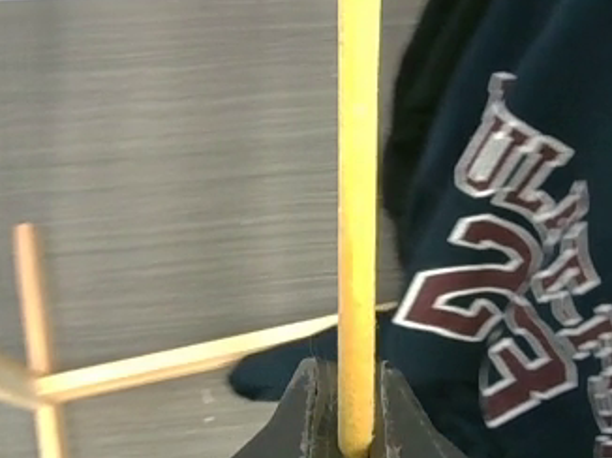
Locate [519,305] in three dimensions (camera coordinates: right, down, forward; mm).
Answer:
(110, 39, 369)

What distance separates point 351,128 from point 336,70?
582mm

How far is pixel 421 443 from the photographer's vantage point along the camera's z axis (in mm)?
95

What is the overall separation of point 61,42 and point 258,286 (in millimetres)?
286

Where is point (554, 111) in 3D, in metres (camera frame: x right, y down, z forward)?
(0.102, -0.048, 0.298)

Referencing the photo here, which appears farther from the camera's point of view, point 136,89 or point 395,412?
point 136,89

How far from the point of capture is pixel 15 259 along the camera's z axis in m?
0.609

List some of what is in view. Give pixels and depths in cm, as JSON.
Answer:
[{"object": "yellow bar", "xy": [361, 115], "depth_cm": 10.1}]

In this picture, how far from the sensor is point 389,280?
23.00 inches

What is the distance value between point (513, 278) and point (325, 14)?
39.5cm

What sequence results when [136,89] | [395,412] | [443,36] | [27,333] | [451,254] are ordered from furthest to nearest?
[136,89]
[27,333]
[443,36]
[451,254]
[395,412]

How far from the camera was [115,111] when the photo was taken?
65.7cm

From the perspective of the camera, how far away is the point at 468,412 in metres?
0.448

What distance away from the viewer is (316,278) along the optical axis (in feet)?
1.973

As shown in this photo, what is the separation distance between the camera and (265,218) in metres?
0.620

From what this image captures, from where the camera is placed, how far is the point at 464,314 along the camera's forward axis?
0.420 m

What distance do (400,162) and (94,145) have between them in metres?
0.259

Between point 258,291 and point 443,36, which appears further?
point 258,291
